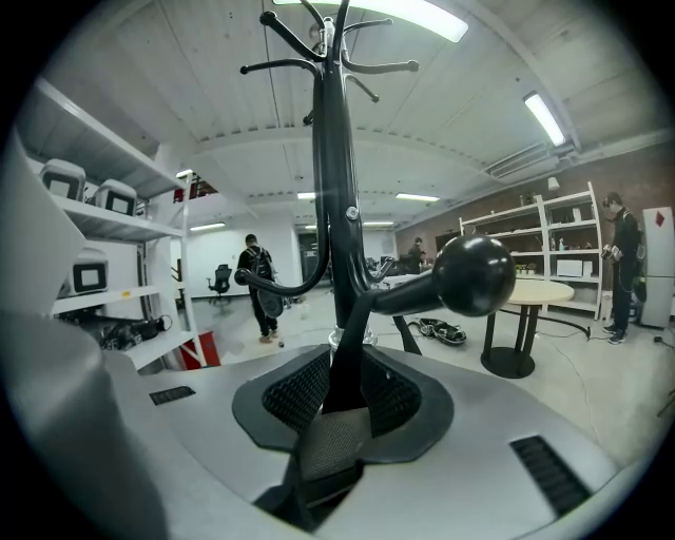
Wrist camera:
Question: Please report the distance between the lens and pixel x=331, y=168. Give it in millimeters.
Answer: Roughly 133 millimeters.

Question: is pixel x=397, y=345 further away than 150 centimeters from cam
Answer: Yep.

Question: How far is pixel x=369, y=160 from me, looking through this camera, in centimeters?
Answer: Roughly 247.6 centimeters.

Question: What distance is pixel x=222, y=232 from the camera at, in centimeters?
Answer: Roughly 407.1 centimeters.

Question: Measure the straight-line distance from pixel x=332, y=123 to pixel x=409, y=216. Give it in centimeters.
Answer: Roughly 504.3 centimeters.

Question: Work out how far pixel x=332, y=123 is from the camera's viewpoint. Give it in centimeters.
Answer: Roughly 12.3 centimeters.

